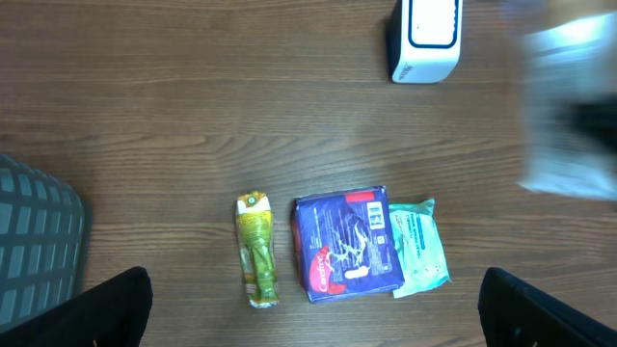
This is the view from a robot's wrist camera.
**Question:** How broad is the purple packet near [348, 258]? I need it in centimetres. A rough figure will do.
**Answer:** 12 cm

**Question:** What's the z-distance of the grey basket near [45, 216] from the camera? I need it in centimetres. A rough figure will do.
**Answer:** 31 cm

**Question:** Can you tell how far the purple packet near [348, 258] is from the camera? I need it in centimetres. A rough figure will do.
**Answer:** 38 cm

